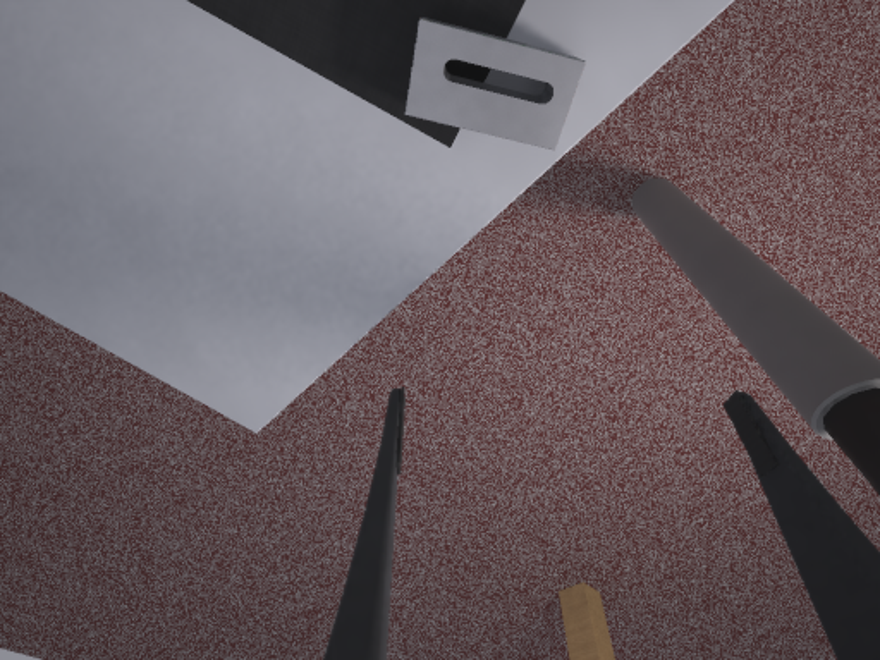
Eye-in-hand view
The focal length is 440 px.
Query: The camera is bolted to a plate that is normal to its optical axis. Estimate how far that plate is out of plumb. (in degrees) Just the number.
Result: 54
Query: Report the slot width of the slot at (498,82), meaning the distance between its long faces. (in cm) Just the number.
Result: 1.3
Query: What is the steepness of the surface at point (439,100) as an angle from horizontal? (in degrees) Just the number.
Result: 0
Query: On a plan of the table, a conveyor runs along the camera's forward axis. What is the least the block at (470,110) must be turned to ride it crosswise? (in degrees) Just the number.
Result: 12
